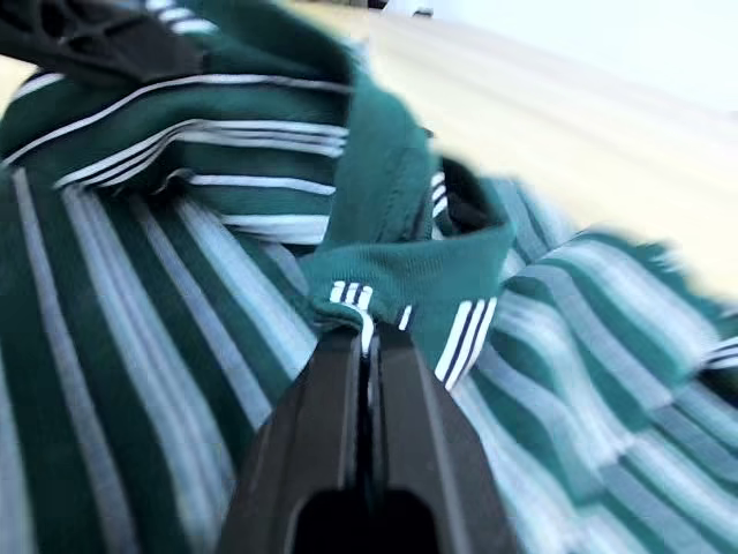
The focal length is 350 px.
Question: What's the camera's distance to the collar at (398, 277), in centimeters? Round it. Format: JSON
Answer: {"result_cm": 10}

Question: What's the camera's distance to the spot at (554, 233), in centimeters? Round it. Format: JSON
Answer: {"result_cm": 17}

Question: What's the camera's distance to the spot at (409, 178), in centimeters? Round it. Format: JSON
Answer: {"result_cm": 11}

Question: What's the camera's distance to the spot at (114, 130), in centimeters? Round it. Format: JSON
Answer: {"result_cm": 13}

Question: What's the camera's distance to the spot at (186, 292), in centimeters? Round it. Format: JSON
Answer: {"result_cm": 12}

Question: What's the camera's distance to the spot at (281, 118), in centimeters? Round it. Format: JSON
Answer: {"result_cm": 13}

